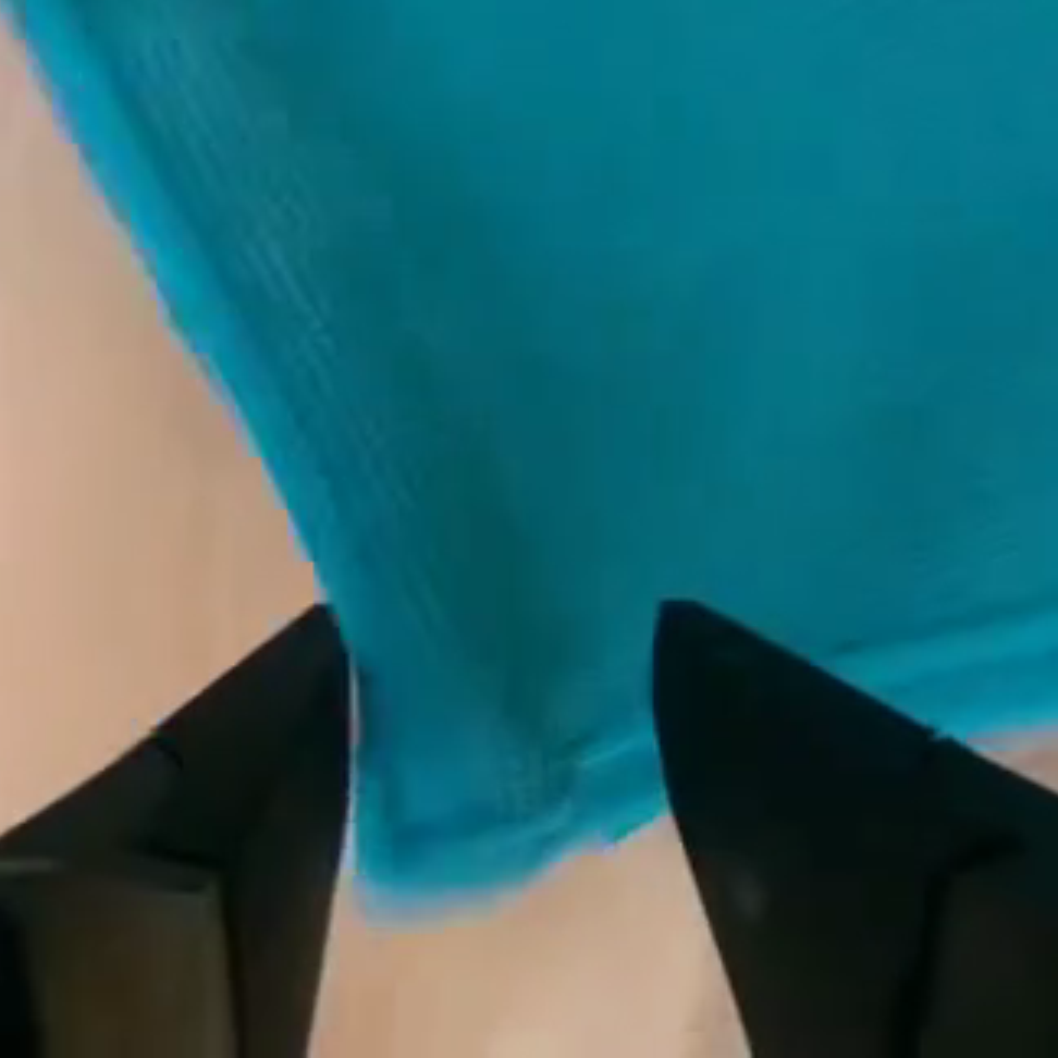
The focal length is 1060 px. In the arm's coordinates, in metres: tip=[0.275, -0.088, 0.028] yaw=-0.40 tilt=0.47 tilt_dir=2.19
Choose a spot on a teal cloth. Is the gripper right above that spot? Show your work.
Teal cloth: at (788, 243)
Spot straight below the gripper: (567, 610)
Offset right in the image ≈ 0.024 m
Offset up in the image ≈ 0.045 m
Image right, in the arm's axes = (cos(yaw), sin(yaw)) = (cos(-0.40), sin(-0.40)) = (0.921, -0.389)
Image up, in the arm's axes = (-sin(yaw), cos(yaw)) = (0.389, 0.921)
Move = offset right · image right + offset up · image up = 0.024 · (0.921, -0.389) + 0.045 · (0.389, 0.921) = (0.040, 0.032) m
Target = tip + move = (0.275, -0.088) + (0.040, 0.032) = (0.315, -0.056) m
Distance to move = √(0.040² + 0.032²) = 0.051 m
Lined up (within 0.02 m)? 0.051 ≥ 0.02, so no
